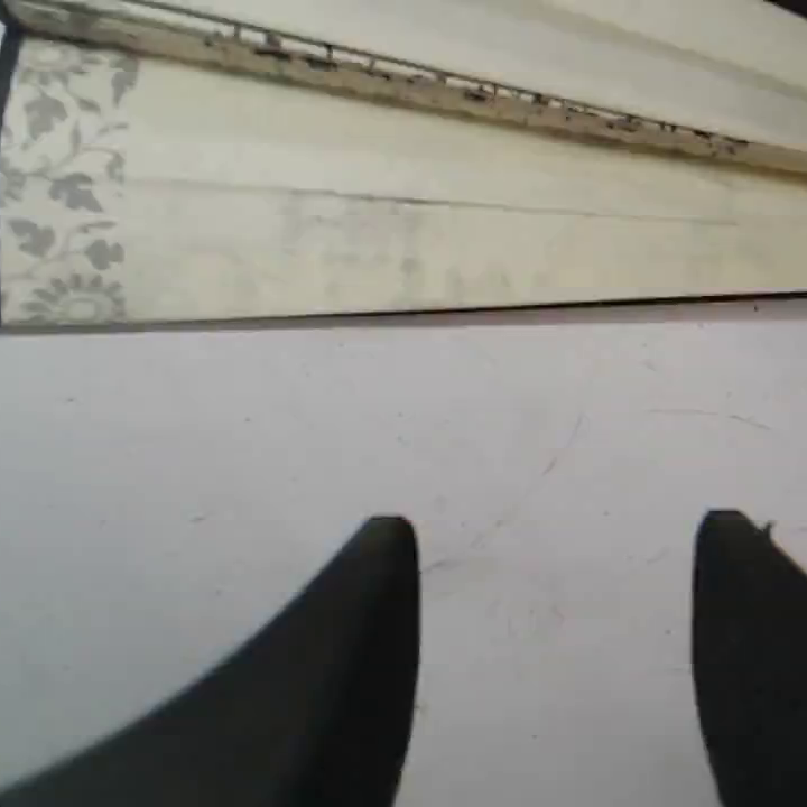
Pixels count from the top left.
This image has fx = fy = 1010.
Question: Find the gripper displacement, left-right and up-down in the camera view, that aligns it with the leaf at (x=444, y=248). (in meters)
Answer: 0.023 meters left, then 0.014 meters up

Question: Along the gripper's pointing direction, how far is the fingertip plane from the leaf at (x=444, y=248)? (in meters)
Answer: 0.110 meters

